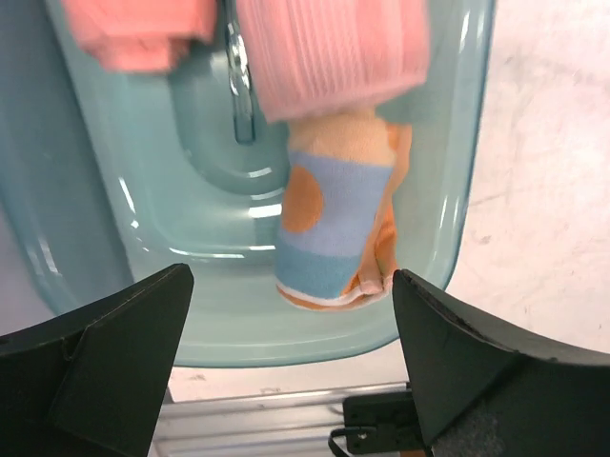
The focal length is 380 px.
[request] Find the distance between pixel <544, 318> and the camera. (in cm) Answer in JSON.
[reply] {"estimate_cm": 32.3}
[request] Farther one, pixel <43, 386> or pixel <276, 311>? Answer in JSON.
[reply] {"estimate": "pixel <276, 311>"}
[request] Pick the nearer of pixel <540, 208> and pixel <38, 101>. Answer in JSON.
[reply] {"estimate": "pixel <38, 101>"}
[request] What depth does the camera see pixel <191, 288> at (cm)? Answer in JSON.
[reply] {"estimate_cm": 15.5}
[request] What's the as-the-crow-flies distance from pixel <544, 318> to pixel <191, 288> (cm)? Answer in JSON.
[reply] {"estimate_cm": 31.1}
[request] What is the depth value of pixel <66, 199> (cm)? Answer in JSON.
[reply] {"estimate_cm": 24.4}
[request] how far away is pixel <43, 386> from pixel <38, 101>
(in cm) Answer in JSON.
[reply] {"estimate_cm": 22.7}
